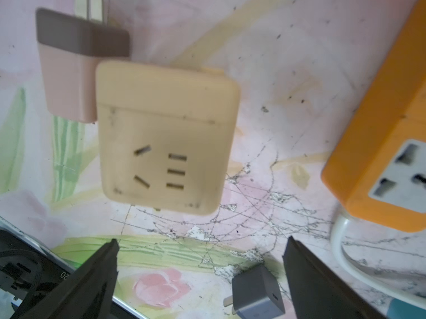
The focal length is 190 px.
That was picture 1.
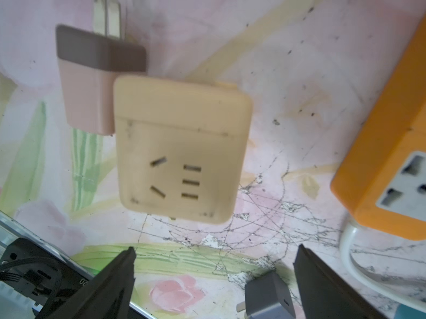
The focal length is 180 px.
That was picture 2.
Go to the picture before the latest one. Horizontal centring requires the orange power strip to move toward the left.
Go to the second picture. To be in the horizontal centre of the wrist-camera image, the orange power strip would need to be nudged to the left.
